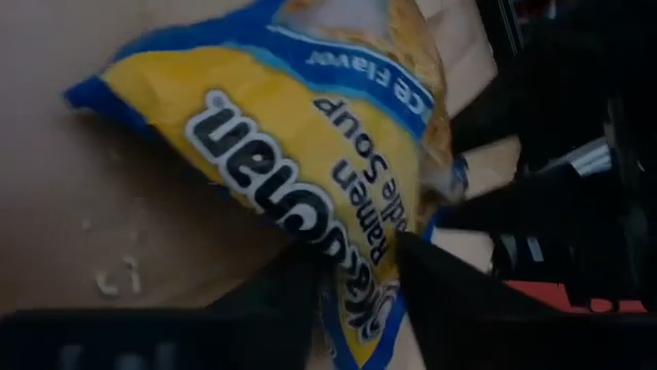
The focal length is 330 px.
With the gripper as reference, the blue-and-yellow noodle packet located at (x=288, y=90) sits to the left.
